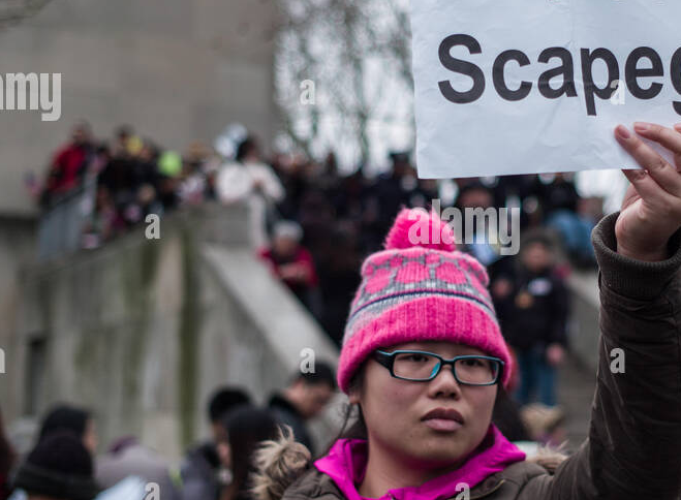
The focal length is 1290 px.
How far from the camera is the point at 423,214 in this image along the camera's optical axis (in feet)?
9.41

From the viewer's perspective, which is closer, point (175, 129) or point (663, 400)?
point (663, 400)

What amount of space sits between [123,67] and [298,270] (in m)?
9.89

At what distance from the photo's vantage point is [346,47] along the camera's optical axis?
35734mm

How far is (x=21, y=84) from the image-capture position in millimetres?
18556

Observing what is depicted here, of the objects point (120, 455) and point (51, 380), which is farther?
point (51, 380)

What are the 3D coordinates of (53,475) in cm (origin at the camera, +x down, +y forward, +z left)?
(83, 485, 105)

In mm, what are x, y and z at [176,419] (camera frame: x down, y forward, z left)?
(1914, 14753, 1836)

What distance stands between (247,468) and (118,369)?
11224 mm

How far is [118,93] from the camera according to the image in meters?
22.2

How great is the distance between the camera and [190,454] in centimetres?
725

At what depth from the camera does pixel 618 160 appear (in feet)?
7.78

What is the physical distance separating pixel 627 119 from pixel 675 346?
0.47 metres

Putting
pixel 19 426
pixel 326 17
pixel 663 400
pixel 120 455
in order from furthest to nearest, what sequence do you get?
pixel 326 17 > pixel 19 426 > pixel 120 455 > pixel 663 400

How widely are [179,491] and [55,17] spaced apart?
16.1m

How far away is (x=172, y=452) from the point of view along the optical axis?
48.5 feet

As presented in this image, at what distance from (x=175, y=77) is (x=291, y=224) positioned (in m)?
8.81

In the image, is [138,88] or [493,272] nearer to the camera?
[493,272]

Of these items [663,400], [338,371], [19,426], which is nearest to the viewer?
[663,400]

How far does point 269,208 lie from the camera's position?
1510 cm

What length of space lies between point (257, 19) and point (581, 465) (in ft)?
72.4

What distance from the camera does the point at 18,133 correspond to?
21492 mm

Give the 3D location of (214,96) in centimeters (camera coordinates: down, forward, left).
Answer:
(-267, 2290, 218)
